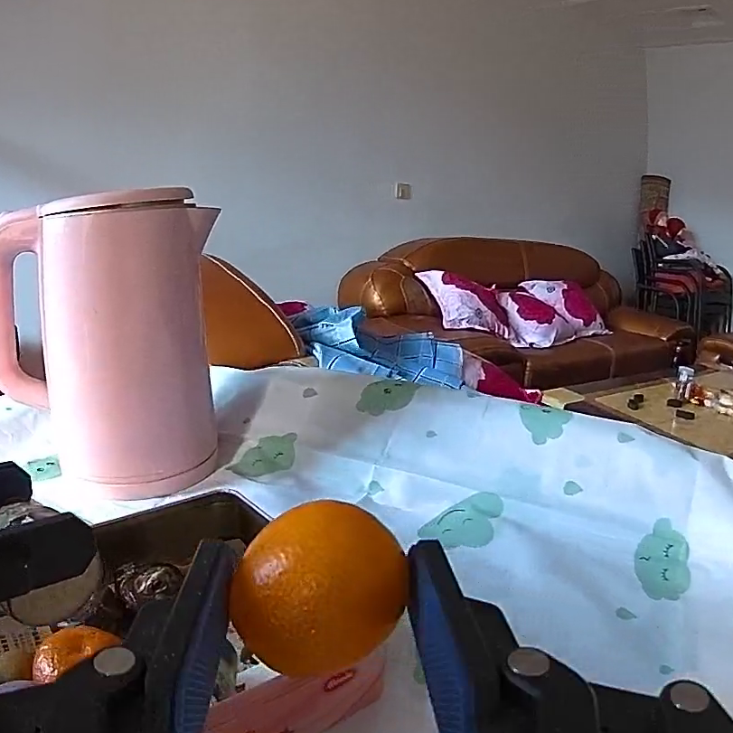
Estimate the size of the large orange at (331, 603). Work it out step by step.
Physical size ≈ 3.4 cm
Edges: (260, 532), (375, 647)
Size in pixels = √((375 - 260)² + (647 - 532)²) = 163 px
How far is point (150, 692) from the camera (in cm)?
7.2
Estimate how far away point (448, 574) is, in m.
0.102
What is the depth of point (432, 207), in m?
2.971
